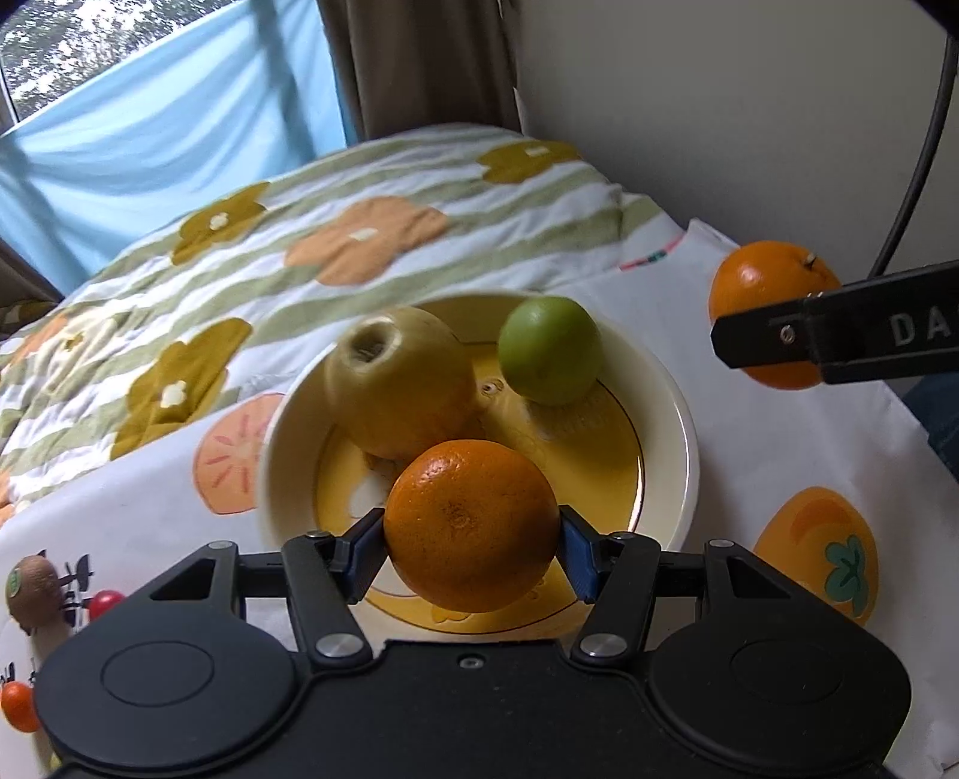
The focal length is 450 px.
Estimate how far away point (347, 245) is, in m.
0.71
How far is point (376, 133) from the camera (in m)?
1.15
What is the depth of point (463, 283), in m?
0.61
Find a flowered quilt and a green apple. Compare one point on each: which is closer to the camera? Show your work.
Flowered quilt: pixel (214, 309), depth ≈ 65.9 cm
Green apple: pixel (551, 347), depth ≈ 20.2 cm
Depths: 20.2 < 65.9
Answer: green apple
